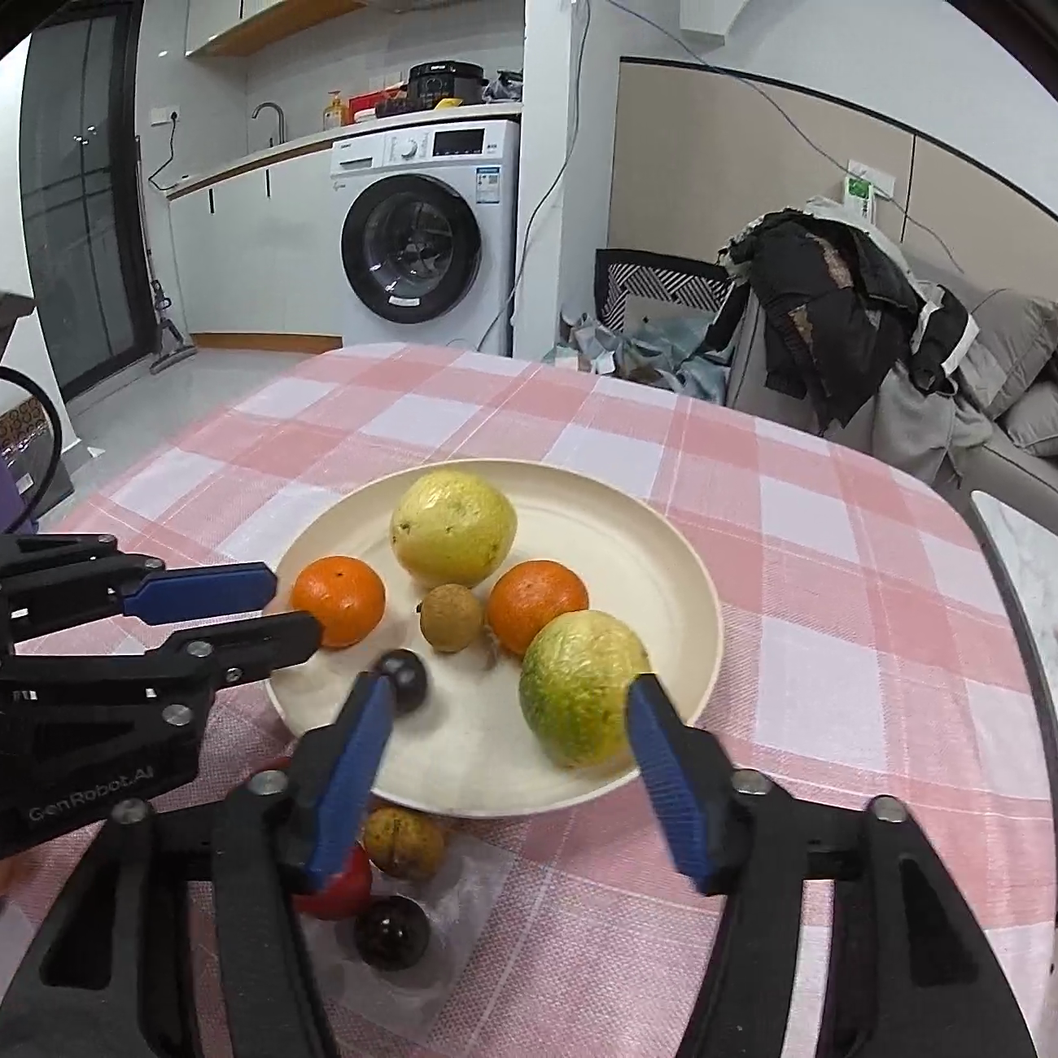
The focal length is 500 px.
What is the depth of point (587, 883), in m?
0.142
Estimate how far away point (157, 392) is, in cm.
168.0
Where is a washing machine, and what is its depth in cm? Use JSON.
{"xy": [424, 196], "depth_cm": 110.1}
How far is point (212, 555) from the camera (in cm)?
25.6
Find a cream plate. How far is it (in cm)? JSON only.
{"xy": [465, 754], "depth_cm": 17.6}
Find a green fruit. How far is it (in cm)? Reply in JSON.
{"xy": [577, 670], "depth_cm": 15.3}
